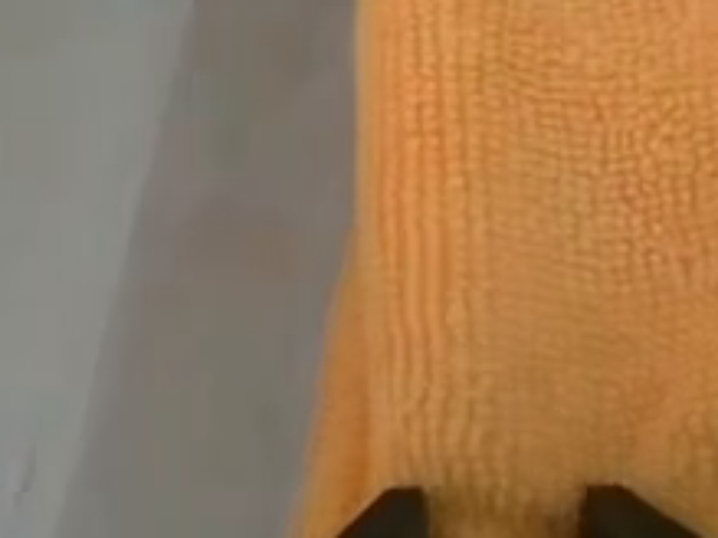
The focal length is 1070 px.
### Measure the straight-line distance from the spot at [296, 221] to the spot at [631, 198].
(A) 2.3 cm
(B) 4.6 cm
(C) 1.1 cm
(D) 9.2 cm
(B) 4.6 cm

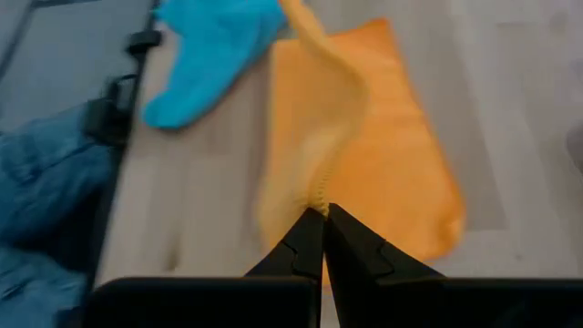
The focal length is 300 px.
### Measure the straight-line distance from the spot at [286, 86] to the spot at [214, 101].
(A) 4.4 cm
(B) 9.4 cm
(B) 9.4 cm

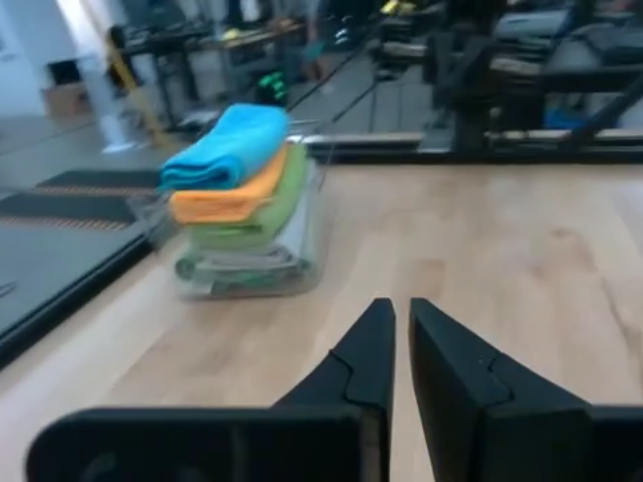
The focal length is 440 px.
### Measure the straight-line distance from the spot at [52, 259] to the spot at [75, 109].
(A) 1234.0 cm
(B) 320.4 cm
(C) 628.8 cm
(B) 320.4 cm

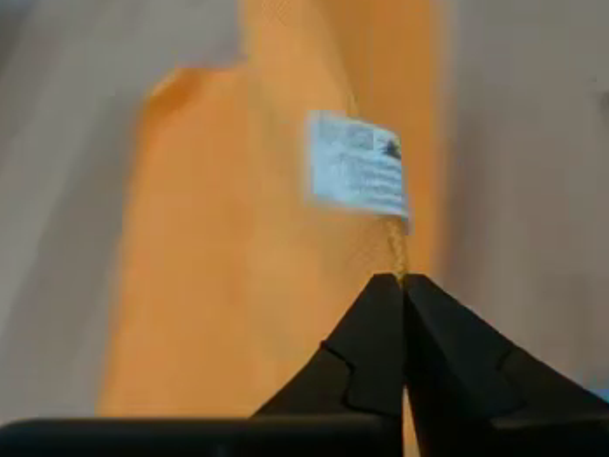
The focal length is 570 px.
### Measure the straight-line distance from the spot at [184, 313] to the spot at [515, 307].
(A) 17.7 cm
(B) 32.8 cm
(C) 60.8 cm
(A) 17.7 cm

